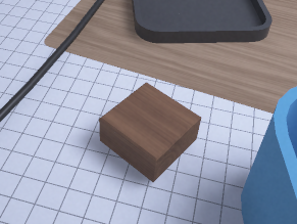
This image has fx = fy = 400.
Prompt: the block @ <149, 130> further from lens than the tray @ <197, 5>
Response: No.

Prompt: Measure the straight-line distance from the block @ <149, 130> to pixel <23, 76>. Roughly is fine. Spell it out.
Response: Twelve centimetres.

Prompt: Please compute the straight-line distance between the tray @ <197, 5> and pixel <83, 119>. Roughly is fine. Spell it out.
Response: Seventeen centimetres.

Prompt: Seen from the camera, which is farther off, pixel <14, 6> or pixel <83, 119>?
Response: Pixel <14, 6>.

